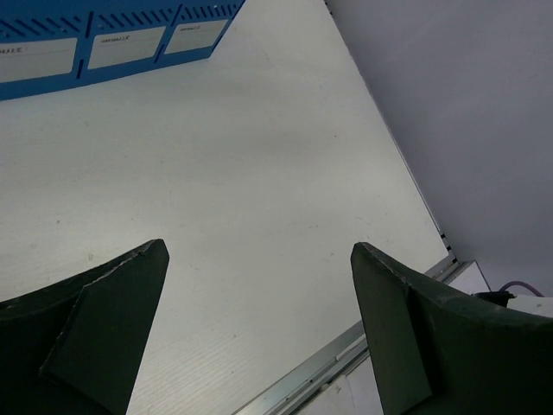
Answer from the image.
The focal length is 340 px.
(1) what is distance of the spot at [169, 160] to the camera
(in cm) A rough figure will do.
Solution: 42 centimetres
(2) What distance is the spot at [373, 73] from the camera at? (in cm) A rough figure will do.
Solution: 82 centimetres
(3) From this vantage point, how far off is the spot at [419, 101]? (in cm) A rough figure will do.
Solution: 76 centimetres
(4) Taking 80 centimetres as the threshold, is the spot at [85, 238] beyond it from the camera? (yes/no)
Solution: No
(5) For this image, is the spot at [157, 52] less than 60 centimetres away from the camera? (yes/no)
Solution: Yes
